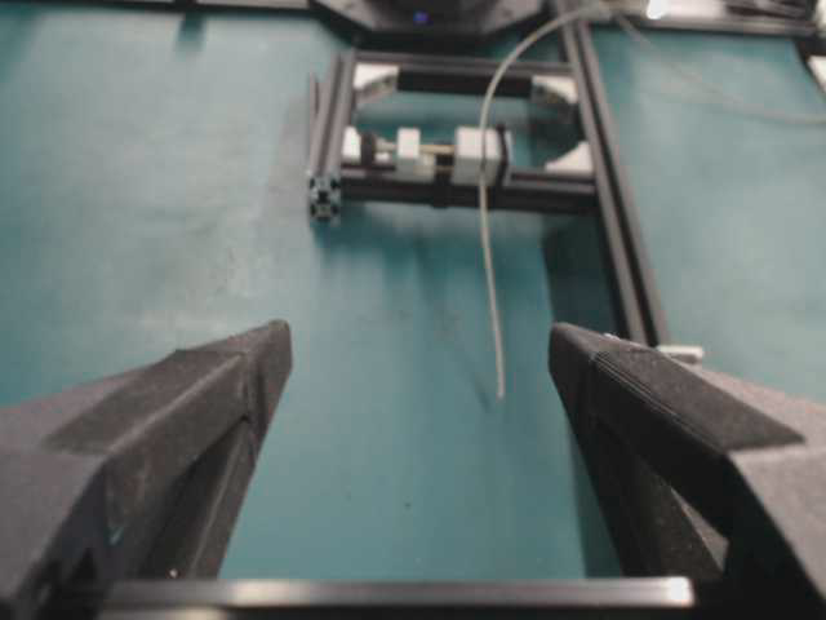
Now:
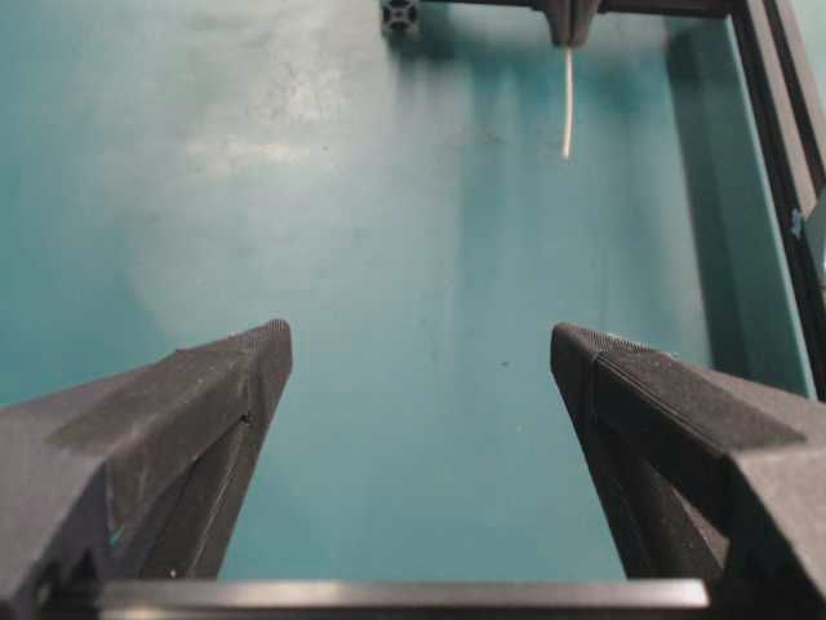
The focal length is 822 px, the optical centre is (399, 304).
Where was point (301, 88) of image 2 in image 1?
[239, 271]
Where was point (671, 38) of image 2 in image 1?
[548, 234]
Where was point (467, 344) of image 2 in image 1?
[379, 488]
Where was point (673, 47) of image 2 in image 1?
[549, 242]
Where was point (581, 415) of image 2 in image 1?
on the gripper
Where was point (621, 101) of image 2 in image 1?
[507, 282]
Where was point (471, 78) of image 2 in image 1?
[383, 263]
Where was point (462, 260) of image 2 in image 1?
[375, 417]
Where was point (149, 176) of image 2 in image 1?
[105, 347]
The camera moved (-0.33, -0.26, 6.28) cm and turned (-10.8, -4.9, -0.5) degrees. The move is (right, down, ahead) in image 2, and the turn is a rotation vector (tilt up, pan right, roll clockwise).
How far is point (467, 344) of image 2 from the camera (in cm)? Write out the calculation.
Same point in image 1: (379, 488)
Lens distortion: small
Without the rotation = (379, 488) rotated by (10.8, 4.9, 0.5) degrees = (448, 330)
Shift in x = 448 − 467 = -19 px
Pixels from centre = 448 − 399 = 49 px
Depth = (focal length × move right − pixels from centre × move ahead) ÷ shift = (822 × (-0.33) − 49 × 6.28) ÷ (-19) = (-271.26 − 307.72) ÷ (-19) = -578.98 ÷ (-19) = 30.5 cm
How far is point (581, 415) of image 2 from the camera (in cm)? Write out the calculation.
Same point in image 1: it moves with the camera, so can't triangulate
Depth by eye ≈ 15.2 cm
